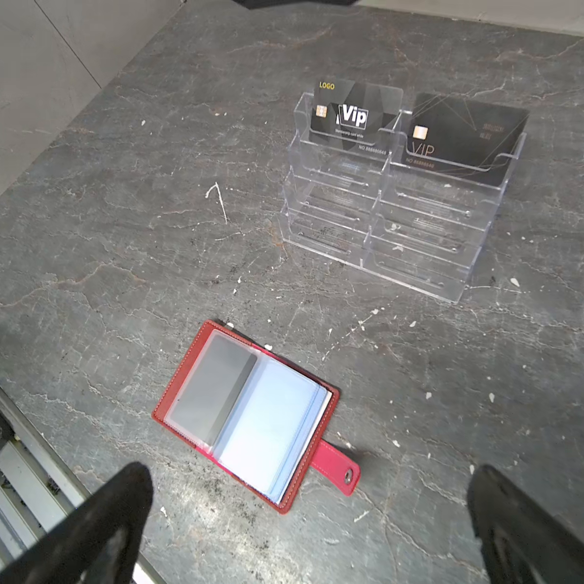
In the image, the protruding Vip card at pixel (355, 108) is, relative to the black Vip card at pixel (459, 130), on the left.
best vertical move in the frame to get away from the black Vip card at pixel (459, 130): down
